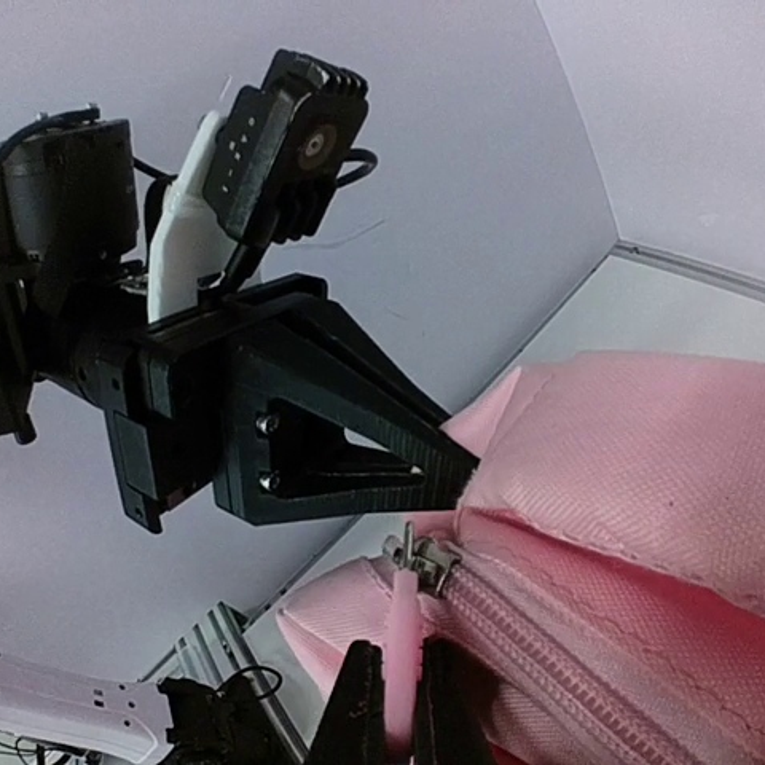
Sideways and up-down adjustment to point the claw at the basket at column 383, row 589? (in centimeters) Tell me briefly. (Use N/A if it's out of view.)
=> N/A
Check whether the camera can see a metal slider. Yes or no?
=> Yes
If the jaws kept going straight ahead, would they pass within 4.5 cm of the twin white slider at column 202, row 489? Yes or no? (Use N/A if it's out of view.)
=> N/A
